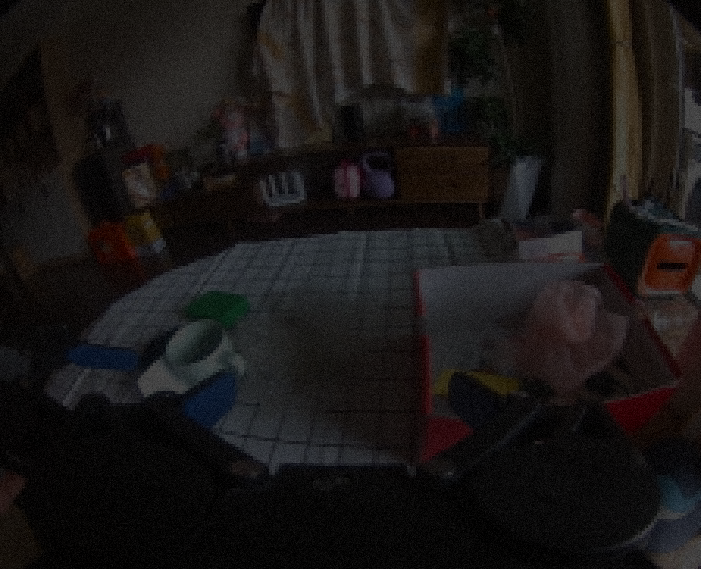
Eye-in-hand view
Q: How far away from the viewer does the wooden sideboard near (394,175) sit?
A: roughly 5.4 ft
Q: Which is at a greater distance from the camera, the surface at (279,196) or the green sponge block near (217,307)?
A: the surface at (279,196)
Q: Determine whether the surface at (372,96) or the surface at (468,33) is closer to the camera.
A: the surface at (468,33)
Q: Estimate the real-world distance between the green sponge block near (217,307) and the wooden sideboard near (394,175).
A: roughly 4.6 ft
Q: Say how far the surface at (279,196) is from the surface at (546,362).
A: roughly 6.2 ft
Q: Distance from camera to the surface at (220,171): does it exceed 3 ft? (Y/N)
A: Y
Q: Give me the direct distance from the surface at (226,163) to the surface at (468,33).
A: roughly 5.3 ft
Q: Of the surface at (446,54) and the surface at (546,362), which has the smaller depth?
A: the surface at (546,362)
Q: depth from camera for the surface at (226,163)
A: roughly 6.0 ft
